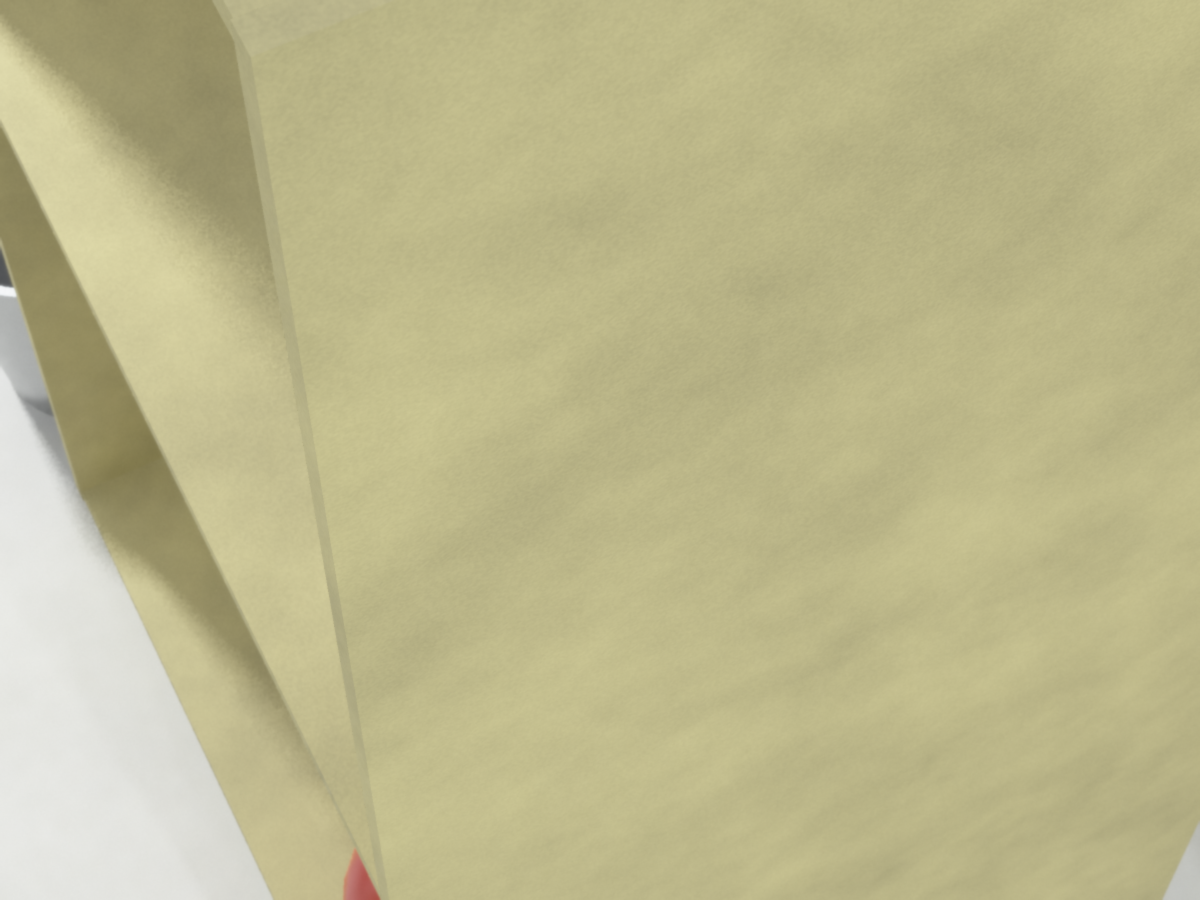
The depth of point (922, 699) exceeds that of point (941, 20) by 25.0 cm.
Judging by eye, point (84, 575) is 106.8 cm from the camera.
Point (7, 322) and point (8, 562) sit about 9.6 cm from each other.
Of point (885, 641) and point (7, 322), the one nearer the lens is point (885, 641).
Checking point (8, 562) against point (561, 377), the farther from the camera turns out to be point (8, 562).
A straight line from point (941, 20) to point (885, 641) would be 23.2 cm long.
